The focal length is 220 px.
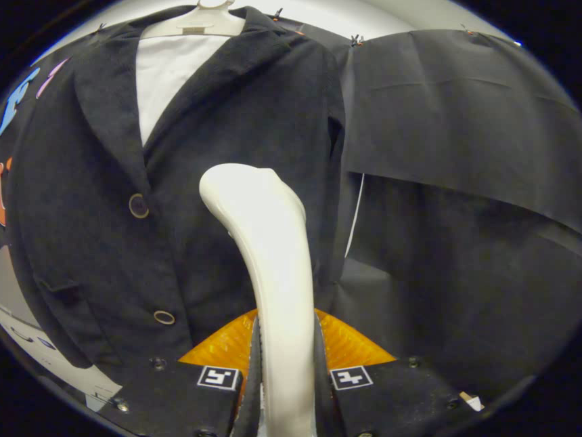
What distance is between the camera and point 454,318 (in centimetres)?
43.9

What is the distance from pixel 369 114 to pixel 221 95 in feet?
2.171

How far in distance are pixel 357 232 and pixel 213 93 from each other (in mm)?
805

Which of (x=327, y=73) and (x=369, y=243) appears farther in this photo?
(x=369, y=243)

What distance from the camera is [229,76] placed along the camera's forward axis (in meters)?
0.164

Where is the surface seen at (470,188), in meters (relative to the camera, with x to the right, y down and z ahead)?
(0.414, -0.085, 0.368)

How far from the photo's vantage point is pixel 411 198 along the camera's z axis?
63.4 centimetres

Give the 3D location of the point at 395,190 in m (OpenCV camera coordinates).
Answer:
(0.367, -0.114, 0.700)

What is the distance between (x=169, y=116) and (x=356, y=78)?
87.5 cm

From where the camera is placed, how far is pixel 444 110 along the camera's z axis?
394 millimetres

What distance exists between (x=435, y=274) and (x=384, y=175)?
1.274ft

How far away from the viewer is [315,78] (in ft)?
0.696

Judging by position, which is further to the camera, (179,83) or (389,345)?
(389,345)

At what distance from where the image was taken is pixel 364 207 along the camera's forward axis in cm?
84.0

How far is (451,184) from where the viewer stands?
1.369 ft

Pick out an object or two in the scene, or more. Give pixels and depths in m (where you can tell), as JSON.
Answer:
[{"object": "white cord", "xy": [355, 215]}, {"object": "cream garment steamer", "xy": [271, 248]}, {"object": "pale hanger", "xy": [203, 19]}, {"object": "dark jacket", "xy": [230, 127], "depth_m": 0.190}, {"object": "white shirt", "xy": [169, 72]}]

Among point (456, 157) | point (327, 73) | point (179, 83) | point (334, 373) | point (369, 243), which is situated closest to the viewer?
point (334, 373)

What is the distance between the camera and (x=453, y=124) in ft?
1.252
